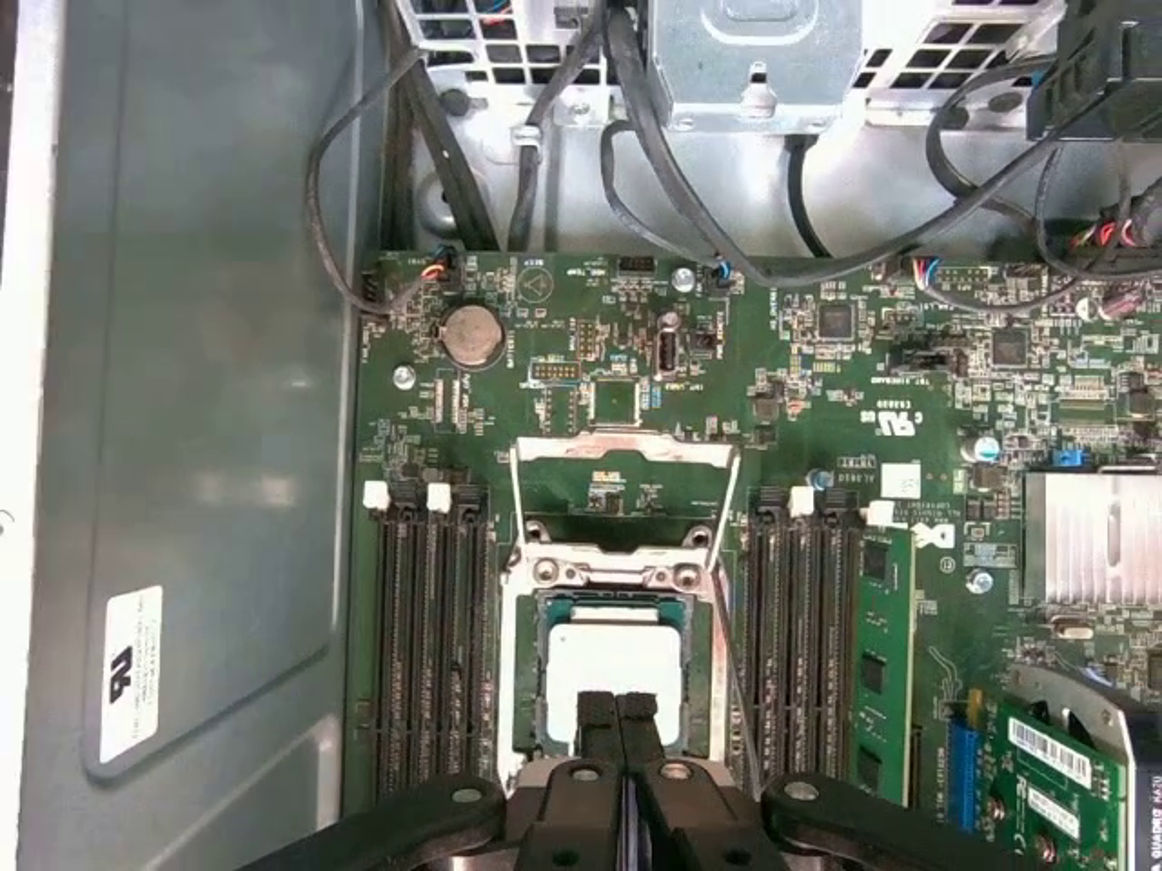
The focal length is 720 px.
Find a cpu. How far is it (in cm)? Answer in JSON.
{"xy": [609, 663], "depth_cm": 23.3}
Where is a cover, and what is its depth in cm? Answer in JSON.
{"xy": [618, 568], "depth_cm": 23.5}
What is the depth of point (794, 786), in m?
0.109
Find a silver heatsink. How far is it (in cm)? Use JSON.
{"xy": [1090, 534], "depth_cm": 22.7}
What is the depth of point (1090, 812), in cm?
17.5
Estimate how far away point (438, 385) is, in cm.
24.7
